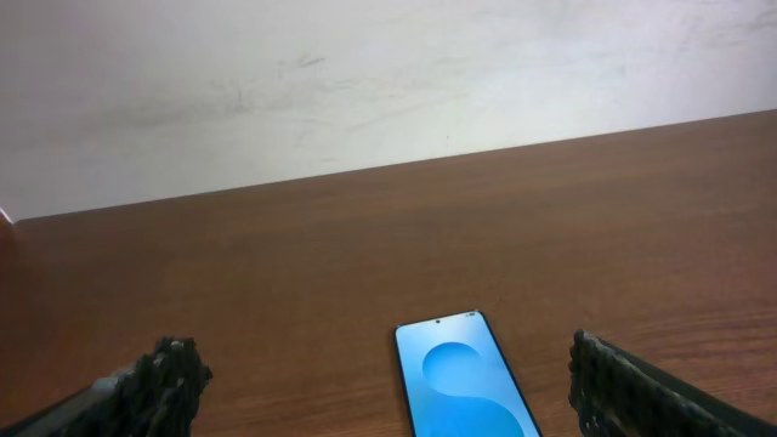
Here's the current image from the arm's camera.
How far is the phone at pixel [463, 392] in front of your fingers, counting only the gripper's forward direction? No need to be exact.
roughly 12 cm
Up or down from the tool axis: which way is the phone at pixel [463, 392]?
down
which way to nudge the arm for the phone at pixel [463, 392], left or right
right
